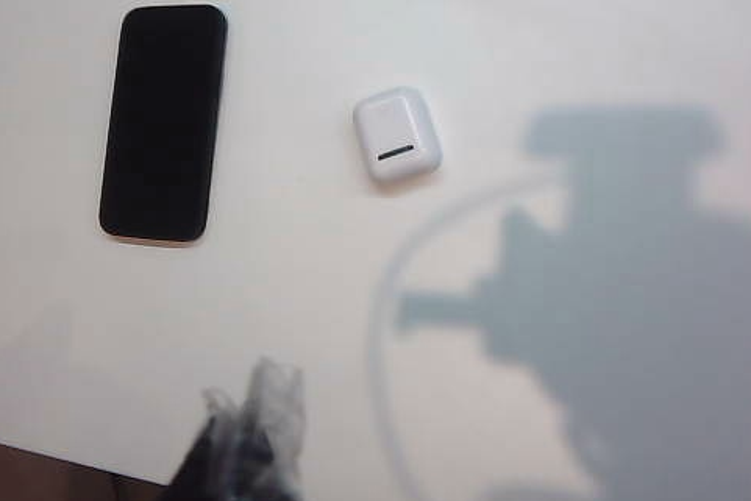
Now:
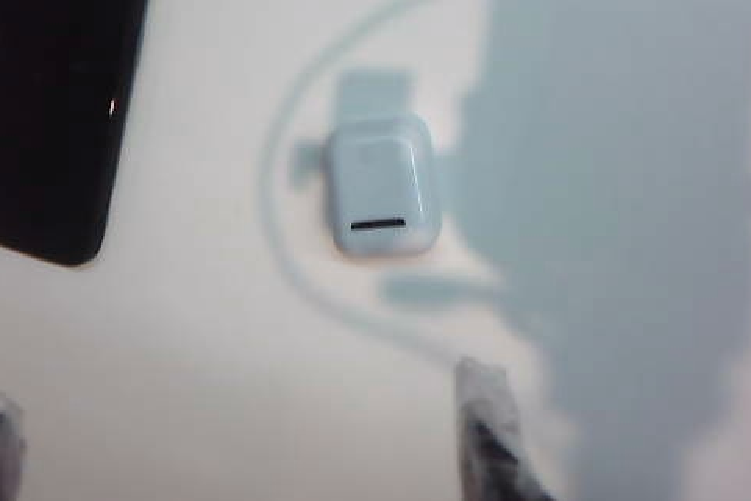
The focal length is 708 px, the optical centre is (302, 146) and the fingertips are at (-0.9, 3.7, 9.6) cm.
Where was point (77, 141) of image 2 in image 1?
[185, 154]
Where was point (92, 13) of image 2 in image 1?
[190, 68]
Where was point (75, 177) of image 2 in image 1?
[185, 178]
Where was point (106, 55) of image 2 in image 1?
[201, 94]
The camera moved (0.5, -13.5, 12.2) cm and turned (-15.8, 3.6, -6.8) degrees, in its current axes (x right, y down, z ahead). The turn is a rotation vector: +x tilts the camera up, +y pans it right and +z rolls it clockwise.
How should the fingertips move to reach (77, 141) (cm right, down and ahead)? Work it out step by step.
In image 1: (185, 154)
Lens distortion: small
Corrected for the turn = (185, 154) rotated by (15.8, -3.6, 6.8) degrees = (145, -64)
Disparity in y = -64 - 141 = -205 px
Pixels from centre = -64 - 146 = -210 px
Depth = (focal length * move down - pixels from centre * move ahead) / disparity = (708 * (-13.5) - (-210) * 12.2) / (-205) = (-9558 - (-2562)) / (-205) = -6996 / (-205) = 34.1 cm
Right of the camera = (x - centre x) * depth / focal length = (77 - 302) * 34.1 / 708 = -10.8 cm
Down from the camera = (y - centre y) * depth / focal length = (141 - 146) * 34.1 / 708 = -0.2 cm
From the fingertips = (right, down, depth) - fingertips = (-10.8, -0.2, 34.1) - (-0.9, 3.7, 9.6) = (-9.9, -3.9, 24.5) cm
Between the fingers? no
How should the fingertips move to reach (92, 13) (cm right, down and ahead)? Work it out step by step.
In image 1: (190, 68)
Lens distortion: small
Corrected for the turn = (190, 68) rotated by (15.8, -3.6, 6.8) degrees = (157, -160)
Disparity in y = -160 - 13 = -173 px
Pixels from centre = -160 - 146 = -306 px
Depth = (focal length * move down - pixels from centre * move ahead) / disparity = (708 * (-13.5) - (-306) * 12.2) / (-173) = (-9558 - (-3733.2)) / (-173) = -5824.8 / (-173) = 33.7 cm
Right of the camera = (x - centre x) * depth / focal length = (92 - 302) * 33.7 / 708 = -10.0 cm
Down from the camera = (y - centre y) * depth / focal length = (13 - 146) * 33.7 / 708 = -6.3 cm
From the fingertips = (right, down, depth) - fingertips = (-10.0, -6.3, 33.7) - (-0.9, 3.7, 9.6) = (-9.1, -10.0, 24.1) cm
Between the fingers? no
